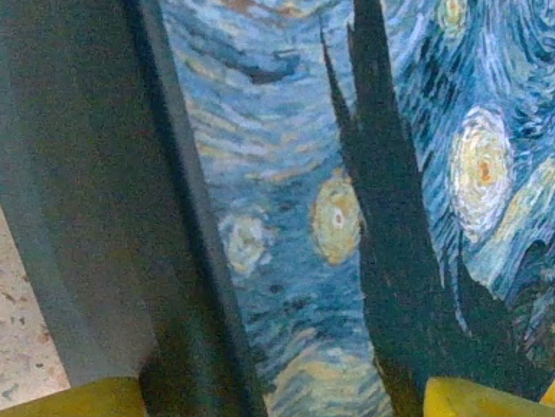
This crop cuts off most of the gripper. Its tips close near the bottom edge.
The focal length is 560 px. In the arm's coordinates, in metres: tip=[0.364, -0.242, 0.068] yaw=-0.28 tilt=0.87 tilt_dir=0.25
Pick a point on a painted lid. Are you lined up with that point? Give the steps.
Painted lid: pixel (417, 145)
Going straight down, the gripper lands at: (280, 407)
Error right in the image ~ 0.009 m
Error up in the image ~ 0.043 m
Image right, in the arm's axes = (cos(yaw), sin(yaw)) = (cos(-0.28), sin(-0.28)) = (0.961, -0.276)
Image up, in the arm's axes = (-sin(yaw), cos(yaw)) = (0.276, 0.961)
Move = error right * image right + error up * image up = 0.009 * (0.961, -0.276) + 0.043 * (0.276, 0.961) = (0.021, 0.039) m
Goal = tip + move = (0.364, -0.242) + (0.021, 0.039) = (0.385, -0.203) m
Distance to move = sqrt(0.021**2 + 0.039**2) = 0.044 m
Lined up (within 0.02 m)? 0.044 >= 0.02, so no
